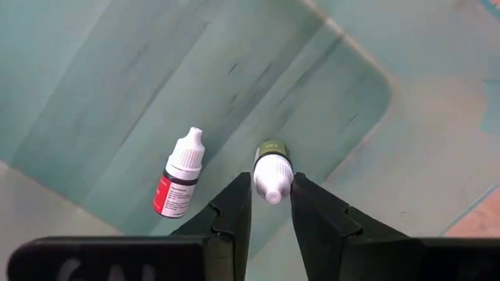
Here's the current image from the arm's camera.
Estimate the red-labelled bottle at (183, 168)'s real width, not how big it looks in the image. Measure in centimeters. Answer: 1.6 centimeters
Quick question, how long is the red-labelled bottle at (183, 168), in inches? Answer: 1.9 inches
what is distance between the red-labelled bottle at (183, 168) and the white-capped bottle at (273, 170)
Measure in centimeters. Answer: 4.7 centimeters
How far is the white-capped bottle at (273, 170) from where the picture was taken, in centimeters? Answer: 10.3 centimeters
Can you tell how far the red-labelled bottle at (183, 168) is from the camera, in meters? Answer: 0.124 meters
